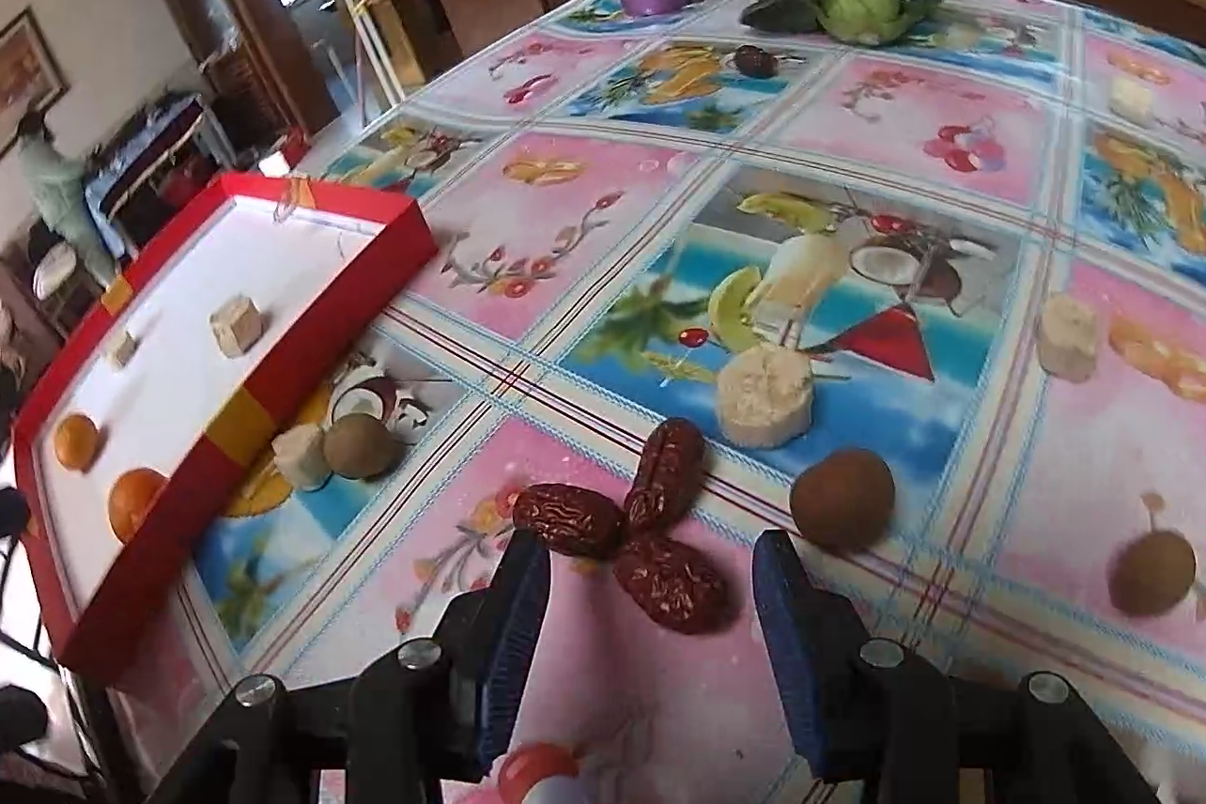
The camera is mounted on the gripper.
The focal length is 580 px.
[request] If someone behind the camera can't find the wrinkled dark-red date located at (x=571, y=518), should I say check to the left or right of the brown round fruit located at (x=842, y=497)?
A) right
B) left
[reply] B) left
[request] From the camera's viewpoint, would 'go right of the wrinkled dark-red date' be a good hint for finding the brown round fruit located at (x=842, y=497)?
A) yes
B) no
[reply] A) yes
[request] If one arm comes in from the left edge of the photo and another from the right, which arm is nearer to the paler tan round fruit located at (x=363, y=446), left or right?
A) left
B) right
[reply] A) left
